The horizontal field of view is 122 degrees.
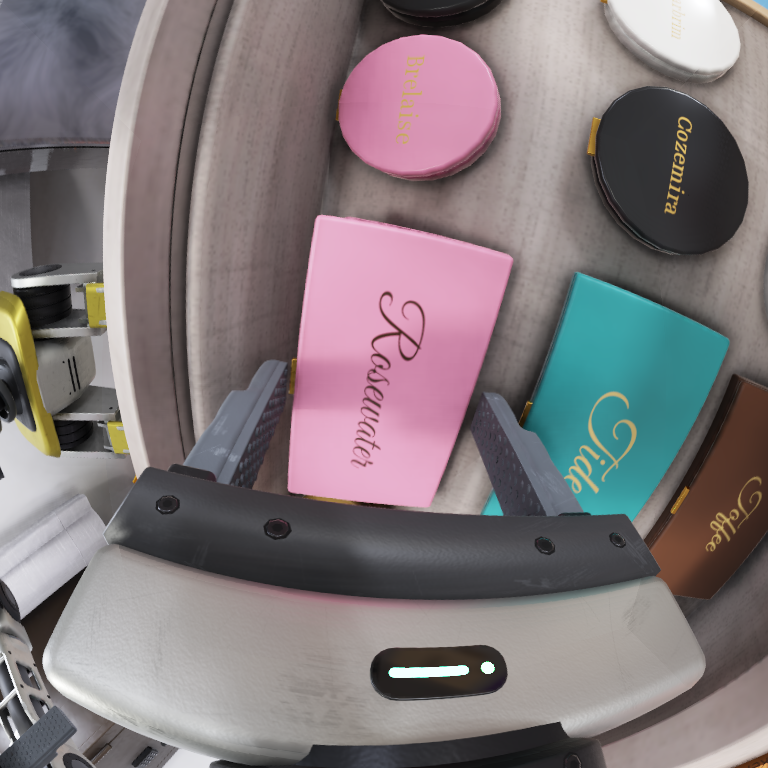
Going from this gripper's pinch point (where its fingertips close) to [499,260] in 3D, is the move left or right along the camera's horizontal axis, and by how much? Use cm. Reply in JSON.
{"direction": "right", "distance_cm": 4.3}

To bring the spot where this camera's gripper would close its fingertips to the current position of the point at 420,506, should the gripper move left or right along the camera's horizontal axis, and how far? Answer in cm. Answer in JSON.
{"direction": "right", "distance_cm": 1.9}

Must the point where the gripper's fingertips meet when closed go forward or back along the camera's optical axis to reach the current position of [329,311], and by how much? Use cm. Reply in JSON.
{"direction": "back", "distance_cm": 2.2}

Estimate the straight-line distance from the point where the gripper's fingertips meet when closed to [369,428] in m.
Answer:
0.015

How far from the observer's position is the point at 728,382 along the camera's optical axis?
0.109 metres

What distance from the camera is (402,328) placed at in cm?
13.5

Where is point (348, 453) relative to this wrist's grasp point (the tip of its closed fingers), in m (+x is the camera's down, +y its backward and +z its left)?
(0.026, -0.008, 0.016)

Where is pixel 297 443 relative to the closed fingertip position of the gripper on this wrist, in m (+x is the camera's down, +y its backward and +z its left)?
(0.021, -0.004, 0.039)

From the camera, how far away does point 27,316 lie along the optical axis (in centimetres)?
32.8

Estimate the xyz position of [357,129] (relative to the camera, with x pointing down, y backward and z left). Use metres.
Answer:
(-0.106, -0.123, 0.011)

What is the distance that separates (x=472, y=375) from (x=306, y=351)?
0.068 meters

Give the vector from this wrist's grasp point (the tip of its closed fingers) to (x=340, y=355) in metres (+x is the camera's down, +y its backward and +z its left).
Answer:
(-0.017, 0.014, 0.017)

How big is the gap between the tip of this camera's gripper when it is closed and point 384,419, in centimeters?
1.0

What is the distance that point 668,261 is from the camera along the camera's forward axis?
0.353 feet

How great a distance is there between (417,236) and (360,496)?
0.406ft

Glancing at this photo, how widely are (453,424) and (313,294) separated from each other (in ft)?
0.267

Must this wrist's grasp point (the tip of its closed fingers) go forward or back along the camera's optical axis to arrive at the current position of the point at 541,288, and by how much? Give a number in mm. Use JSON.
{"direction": "back", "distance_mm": 18}

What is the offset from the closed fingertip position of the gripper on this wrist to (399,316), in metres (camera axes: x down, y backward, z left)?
(-0.031, 0.020, -0.006)

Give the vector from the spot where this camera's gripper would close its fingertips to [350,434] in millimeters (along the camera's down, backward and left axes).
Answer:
(16, -3, 15)

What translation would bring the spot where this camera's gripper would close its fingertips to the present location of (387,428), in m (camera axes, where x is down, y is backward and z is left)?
(0.014, -0.003, -0.002)
